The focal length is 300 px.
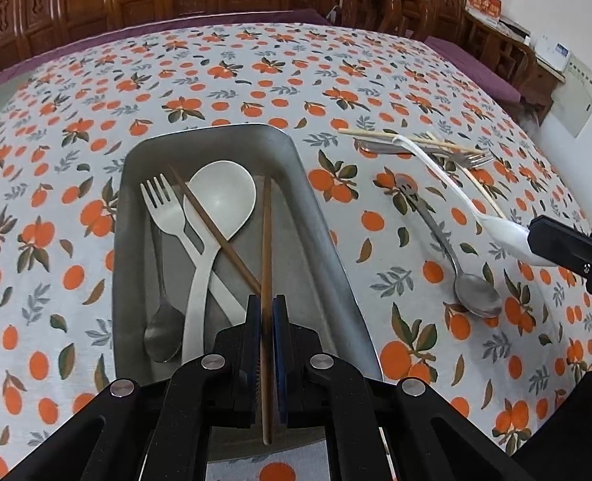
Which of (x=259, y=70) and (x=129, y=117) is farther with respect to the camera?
(x=259, y=70)

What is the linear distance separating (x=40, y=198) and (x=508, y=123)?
744 mm

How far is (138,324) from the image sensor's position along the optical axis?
0.515 ft

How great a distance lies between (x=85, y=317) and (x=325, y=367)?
17.8 cm

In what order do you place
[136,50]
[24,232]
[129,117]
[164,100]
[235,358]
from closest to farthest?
[235,358] → [24,232] → [129,117] → [164,100] → [136,50]

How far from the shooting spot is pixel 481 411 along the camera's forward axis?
163 millimetres

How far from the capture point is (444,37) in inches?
45.22

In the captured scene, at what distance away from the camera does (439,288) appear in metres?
0.217

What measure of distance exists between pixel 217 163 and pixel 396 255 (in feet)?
0.523

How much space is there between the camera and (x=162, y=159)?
204 mm

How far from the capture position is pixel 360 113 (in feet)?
1.115

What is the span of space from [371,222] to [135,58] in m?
0.483

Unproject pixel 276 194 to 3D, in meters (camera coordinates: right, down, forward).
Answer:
(-0.016, -0.039, 0.244)

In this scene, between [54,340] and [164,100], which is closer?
[54,340]

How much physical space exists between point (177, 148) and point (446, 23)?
1668mm

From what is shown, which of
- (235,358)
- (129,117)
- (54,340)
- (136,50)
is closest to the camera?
(235,358)

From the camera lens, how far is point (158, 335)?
162 mm

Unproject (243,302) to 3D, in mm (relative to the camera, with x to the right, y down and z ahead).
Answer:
(-34, 41, 188)

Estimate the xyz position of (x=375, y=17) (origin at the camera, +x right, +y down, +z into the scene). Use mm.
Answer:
(269, -688, 703)

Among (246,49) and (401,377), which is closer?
(401,377)

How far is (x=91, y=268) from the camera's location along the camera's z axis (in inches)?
7.26

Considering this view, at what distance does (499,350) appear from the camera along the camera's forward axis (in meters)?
0.192

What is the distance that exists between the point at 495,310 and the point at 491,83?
1.110 metres
